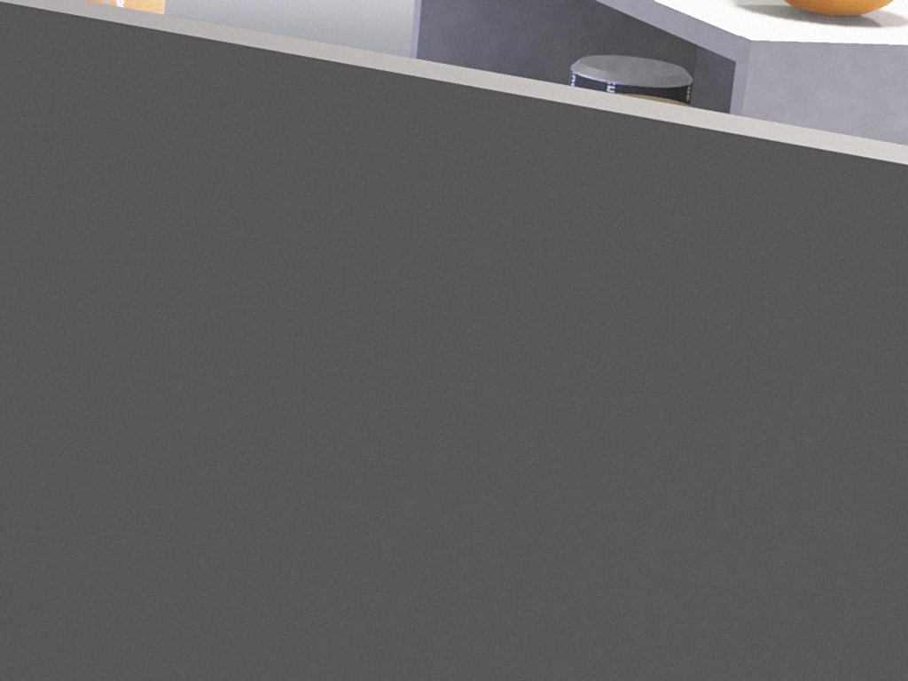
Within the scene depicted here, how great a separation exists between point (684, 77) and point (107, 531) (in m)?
0.749

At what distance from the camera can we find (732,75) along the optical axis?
141.2 cm

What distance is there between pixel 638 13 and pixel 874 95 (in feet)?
0.419

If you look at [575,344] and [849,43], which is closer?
[575,344]

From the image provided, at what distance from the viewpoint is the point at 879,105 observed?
3.439ft

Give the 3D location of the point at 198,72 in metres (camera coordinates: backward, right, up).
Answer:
(-0.588, -0.061, 0.064)

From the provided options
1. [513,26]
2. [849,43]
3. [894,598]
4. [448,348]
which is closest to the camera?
[894,598]

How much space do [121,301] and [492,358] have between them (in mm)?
102

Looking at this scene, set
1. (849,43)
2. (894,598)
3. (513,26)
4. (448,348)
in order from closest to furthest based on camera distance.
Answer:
(894,598) < (448,348) < (849,43) < (513,26)

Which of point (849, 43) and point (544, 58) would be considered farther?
point (544, 58)

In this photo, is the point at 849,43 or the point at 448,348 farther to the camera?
the point at 849,43

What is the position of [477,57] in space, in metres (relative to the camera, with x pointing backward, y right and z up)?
(-1.406, 0.013, 0.161)

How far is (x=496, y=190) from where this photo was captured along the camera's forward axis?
1.838 ft

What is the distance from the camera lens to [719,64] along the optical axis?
4.681 feet

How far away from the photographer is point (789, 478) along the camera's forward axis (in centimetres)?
54.4

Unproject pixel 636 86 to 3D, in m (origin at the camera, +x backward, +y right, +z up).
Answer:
(-1.306, 0.096, 0.134)

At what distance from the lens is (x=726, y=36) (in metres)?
1.040

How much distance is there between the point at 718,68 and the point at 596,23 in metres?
0.075

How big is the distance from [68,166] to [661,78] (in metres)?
0.736

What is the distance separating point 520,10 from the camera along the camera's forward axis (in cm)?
140.7

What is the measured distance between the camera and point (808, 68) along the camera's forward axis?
1031mm

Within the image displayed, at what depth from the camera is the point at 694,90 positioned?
145.7cm

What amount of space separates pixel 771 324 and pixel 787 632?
2.77 inches
